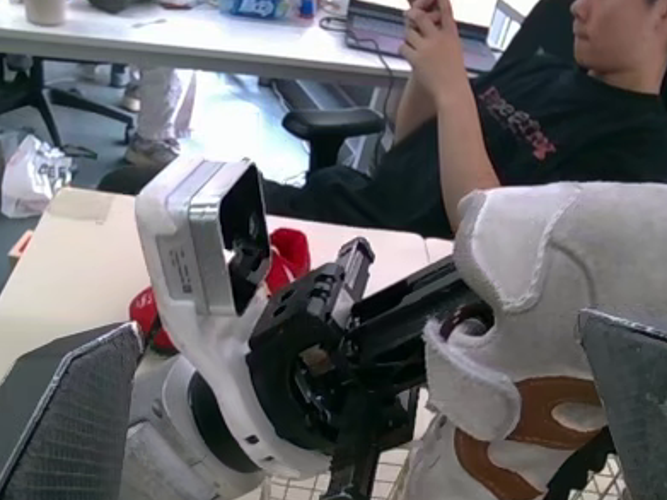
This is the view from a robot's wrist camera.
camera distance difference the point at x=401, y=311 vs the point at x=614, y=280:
1.9 inches
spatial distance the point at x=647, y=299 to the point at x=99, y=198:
24.3 inches
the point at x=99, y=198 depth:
26.9 inches
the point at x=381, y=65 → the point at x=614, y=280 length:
45.4 inches
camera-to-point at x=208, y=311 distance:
8.3 inches
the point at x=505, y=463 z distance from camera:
7.0 inches
